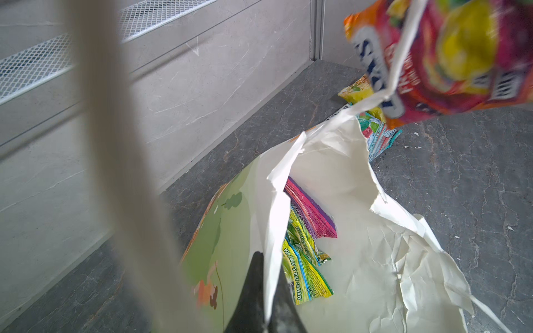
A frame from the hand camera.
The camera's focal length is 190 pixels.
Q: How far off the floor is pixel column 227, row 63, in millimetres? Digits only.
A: 141
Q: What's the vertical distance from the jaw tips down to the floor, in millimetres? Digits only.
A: 248
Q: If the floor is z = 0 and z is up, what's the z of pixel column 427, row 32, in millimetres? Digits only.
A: 274
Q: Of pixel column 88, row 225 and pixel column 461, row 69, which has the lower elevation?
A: pixel column 88, row 225
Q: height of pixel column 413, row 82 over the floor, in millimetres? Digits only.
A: 240
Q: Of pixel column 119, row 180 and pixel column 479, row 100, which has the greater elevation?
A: pixel column 479, row 100
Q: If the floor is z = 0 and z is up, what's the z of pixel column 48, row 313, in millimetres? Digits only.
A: 0
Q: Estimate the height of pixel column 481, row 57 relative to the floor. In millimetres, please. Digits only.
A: 267
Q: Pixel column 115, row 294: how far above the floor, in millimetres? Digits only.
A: 0
